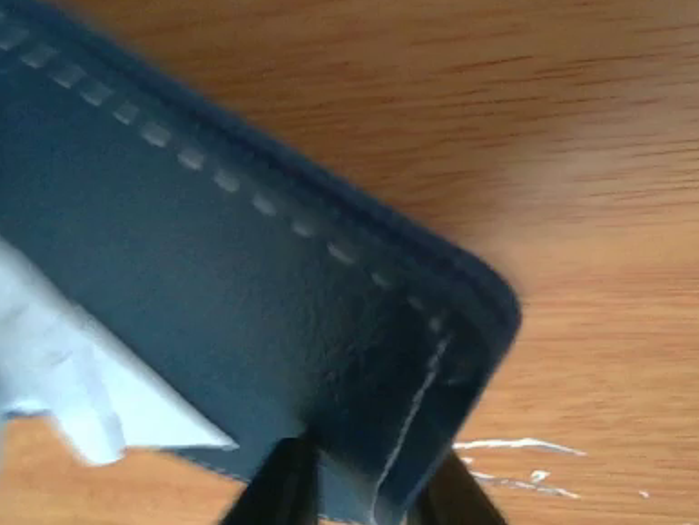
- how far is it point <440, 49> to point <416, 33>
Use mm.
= 3
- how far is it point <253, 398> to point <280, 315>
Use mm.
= 19
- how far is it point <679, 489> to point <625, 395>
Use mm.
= 39
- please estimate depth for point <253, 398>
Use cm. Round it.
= 11
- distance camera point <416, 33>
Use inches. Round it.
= 3
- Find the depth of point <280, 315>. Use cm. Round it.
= 10
